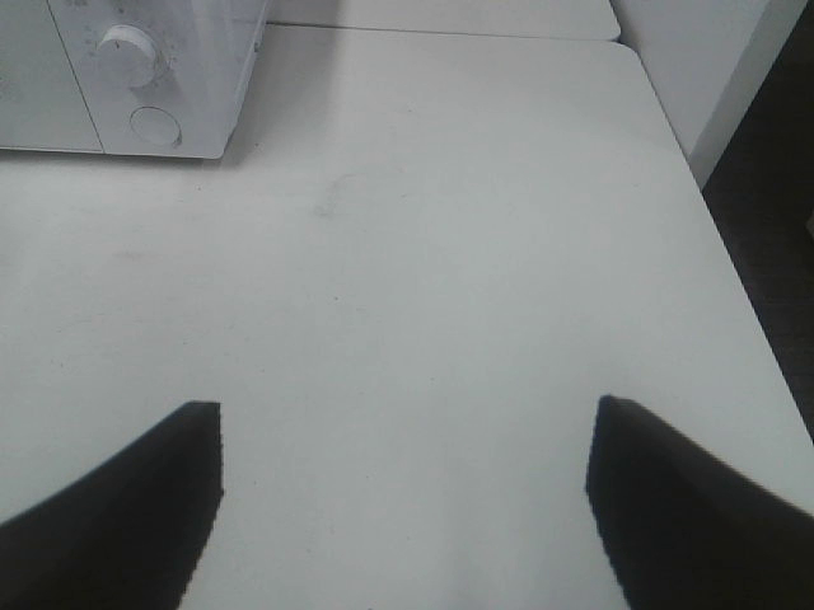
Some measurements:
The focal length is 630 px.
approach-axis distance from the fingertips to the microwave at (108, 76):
38 centimetres.
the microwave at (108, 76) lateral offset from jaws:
Left: 20 centimetres.
